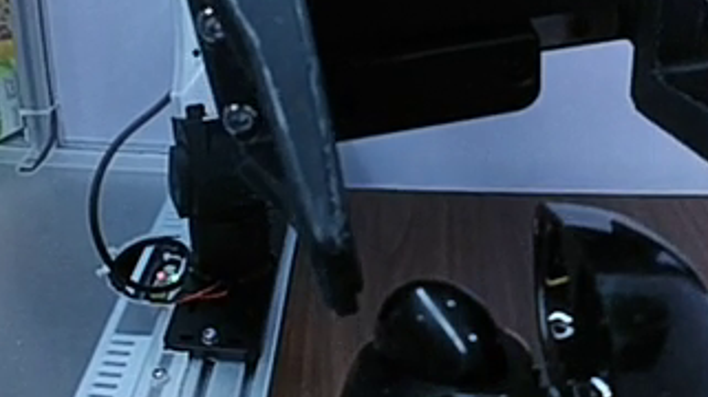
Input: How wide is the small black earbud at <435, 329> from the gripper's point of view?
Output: 1.5 cm
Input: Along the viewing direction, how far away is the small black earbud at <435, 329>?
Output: 8.2 cm
